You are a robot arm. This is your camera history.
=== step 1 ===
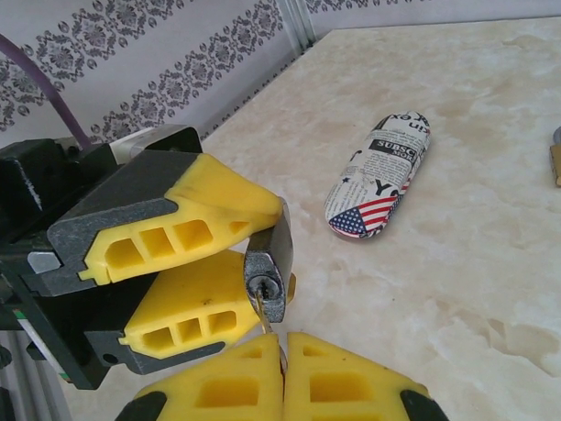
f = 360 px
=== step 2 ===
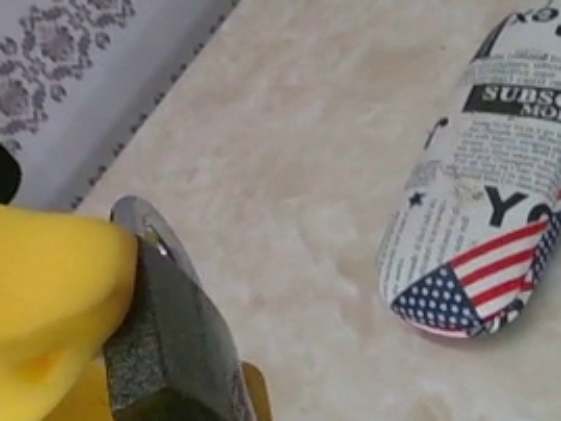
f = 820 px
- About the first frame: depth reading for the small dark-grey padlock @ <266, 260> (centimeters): 11.4
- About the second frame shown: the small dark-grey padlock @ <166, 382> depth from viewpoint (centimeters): 9.6
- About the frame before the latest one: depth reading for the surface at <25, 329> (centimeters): 12.5
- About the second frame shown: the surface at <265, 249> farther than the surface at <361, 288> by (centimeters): 6.0
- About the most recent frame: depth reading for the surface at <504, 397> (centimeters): 30.1
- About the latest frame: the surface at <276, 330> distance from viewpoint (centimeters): 39.4
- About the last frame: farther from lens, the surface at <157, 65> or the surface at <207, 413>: surface at <157, 65>
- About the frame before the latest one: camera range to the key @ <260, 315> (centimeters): 12.4
